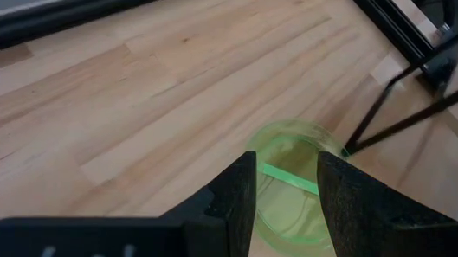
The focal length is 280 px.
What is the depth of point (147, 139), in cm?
27.8
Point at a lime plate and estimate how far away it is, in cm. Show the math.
Location: (290, 198)
Opposite edges: (284, 253), (296, 119)
Span in the image = √((296 − 284)² + (253 − 119)²) = 135 px
True span ≈ 15.8 cm
Distance from the camera = focal length × true span ÷ span in the image = 280 × 15.8 ÷ 135 = 32.8 cm
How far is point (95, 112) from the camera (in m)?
0.268
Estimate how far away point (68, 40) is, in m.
0.284
